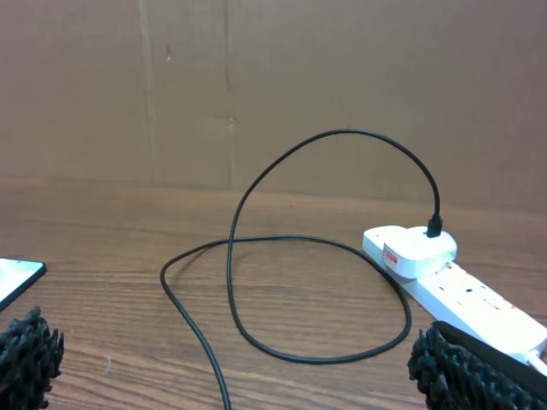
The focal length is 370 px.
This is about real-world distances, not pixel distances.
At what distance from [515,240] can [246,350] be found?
40.0cm

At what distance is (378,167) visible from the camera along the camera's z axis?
60.8 cm

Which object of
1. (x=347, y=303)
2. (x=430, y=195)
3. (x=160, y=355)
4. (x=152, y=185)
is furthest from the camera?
(x=152, y=185)

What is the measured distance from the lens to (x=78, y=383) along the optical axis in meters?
0.291

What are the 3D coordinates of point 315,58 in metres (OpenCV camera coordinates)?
(0.061, -0.217, 0.553)

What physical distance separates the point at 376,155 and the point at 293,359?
1.241 feet

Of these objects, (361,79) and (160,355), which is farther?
(361,79)

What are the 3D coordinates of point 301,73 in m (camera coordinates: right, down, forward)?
(0.041, -0.200, 0.564)

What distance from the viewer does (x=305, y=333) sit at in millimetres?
352

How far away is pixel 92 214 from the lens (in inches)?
22.22

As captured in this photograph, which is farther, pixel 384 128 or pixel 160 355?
pixel 384 128

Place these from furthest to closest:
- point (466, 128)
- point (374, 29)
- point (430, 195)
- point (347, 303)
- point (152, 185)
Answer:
point (152, 185) → point (430, 195) → point (466, 128) → point (374, 29) → point (347, 303)

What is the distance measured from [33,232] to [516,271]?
24.94 inches

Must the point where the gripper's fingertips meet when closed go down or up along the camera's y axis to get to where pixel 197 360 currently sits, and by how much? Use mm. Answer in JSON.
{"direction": "down", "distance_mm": 101}

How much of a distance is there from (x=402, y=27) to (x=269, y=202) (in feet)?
1.039

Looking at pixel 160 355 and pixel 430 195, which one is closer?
pixel 160 355

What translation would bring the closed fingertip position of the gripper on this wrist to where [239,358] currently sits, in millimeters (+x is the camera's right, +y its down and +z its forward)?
(-22, 100, 227)

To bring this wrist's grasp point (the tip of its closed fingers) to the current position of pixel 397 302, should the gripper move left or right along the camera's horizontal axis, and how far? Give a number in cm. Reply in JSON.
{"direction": "right", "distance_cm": 13.5}

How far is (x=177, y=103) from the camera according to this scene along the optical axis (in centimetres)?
61.1

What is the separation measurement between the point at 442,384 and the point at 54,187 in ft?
2.409

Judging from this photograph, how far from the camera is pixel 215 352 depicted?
329mm

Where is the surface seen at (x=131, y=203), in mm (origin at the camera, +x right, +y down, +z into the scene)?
(-239, -3, 606)

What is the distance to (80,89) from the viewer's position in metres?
0.625

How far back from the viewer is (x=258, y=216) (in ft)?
1.855

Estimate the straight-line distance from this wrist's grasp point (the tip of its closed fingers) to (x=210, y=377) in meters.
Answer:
0.239

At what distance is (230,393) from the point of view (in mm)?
291

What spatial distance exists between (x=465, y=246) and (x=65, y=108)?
2.249 feet
